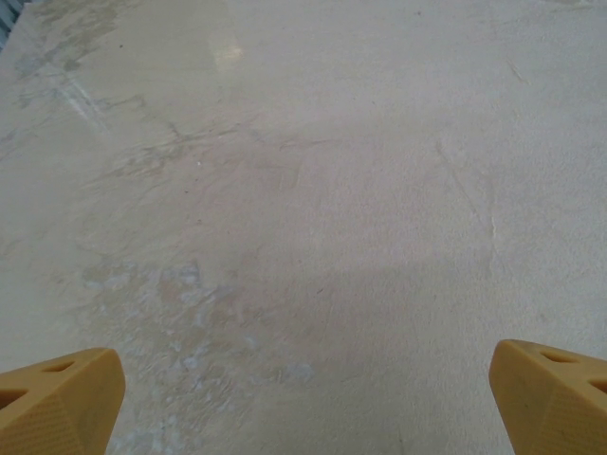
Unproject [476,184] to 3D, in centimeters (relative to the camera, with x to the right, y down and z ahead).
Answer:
(9.3, -2.3, 19.5)

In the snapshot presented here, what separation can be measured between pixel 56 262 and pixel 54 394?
0.585 ft

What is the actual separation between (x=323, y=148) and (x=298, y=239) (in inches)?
2.46

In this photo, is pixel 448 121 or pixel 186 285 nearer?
pixel 186 285

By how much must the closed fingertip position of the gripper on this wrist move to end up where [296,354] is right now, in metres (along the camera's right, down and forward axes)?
(-0.004, 0.023, 0.076)

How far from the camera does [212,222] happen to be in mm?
213

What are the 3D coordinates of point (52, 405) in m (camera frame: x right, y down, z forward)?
(-0.047, 0.034, 0.070)

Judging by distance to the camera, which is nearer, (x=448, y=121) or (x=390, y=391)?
(x=390, y=391)

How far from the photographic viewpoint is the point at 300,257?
193 mm

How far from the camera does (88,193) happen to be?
242mm

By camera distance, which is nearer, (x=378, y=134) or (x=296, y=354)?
(x=296, y=354)

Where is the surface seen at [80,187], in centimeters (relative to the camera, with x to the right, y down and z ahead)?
(-14.7, -2.7, 24.6)

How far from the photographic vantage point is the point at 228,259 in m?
0.199

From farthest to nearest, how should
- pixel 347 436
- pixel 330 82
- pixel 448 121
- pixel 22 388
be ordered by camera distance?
pixel 330 82 → pixel 448 121 → pixel 347 436 → pixel 22 388

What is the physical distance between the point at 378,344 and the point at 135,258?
0.462 feet

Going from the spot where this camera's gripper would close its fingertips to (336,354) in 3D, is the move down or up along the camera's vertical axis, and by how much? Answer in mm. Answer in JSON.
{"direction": "down", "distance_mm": 22}

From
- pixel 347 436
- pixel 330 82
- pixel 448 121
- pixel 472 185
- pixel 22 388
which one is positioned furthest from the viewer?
pixel 330 82

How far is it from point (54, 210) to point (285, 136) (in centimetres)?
15.8

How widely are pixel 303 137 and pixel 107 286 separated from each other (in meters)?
0.143

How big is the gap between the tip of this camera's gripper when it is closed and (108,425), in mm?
50

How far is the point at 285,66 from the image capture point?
0.881 ft

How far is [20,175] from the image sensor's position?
26.3 centimetres

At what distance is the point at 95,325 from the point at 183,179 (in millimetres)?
97

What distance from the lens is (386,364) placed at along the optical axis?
160mm

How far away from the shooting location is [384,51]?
258 mm

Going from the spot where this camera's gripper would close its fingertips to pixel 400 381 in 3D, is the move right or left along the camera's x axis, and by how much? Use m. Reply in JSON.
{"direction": "right", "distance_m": 0.040}

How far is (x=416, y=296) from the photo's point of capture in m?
0.172
